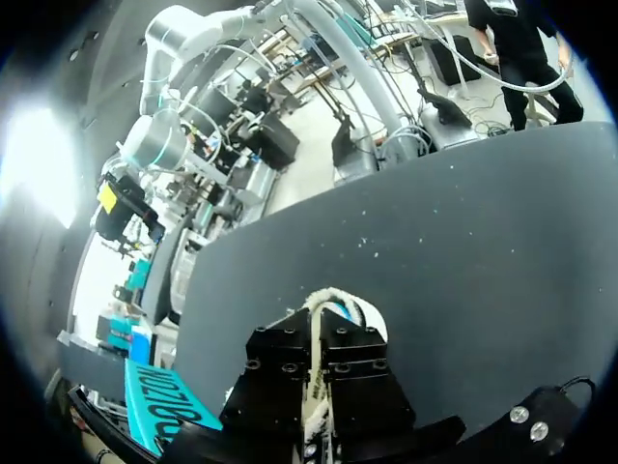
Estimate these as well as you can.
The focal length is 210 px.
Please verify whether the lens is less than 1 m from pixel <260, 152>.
no
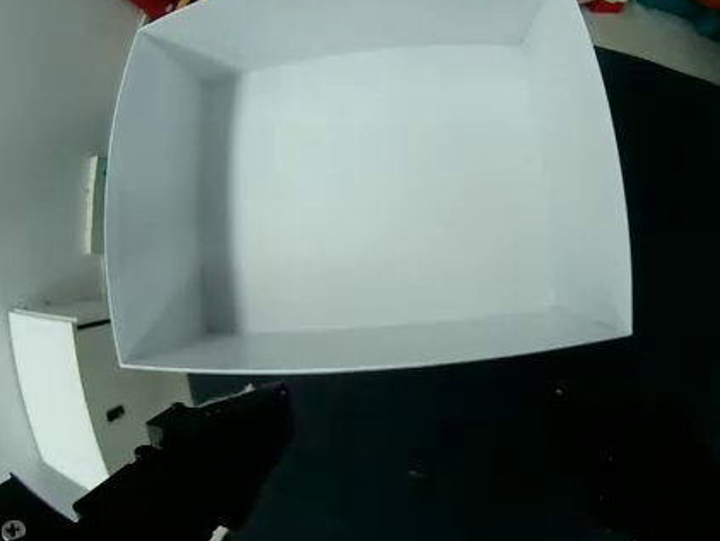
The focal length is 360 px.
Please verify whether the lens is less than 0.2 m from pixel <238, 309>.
no
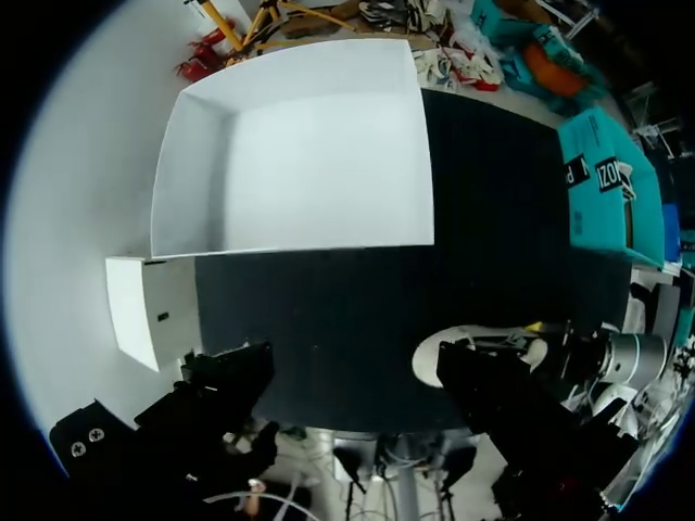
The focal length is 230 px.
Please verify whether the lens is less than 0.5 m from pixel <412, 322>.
yes
